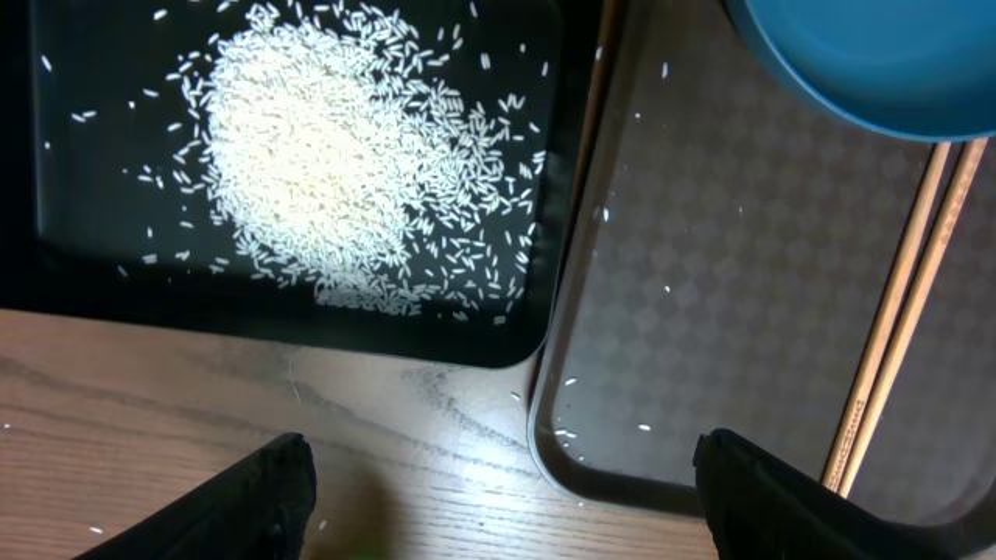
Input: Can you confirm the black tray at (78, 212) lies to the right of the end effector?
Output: no
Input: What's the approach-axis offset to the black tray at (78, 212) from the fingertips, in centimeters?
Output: 16.9 centimeters
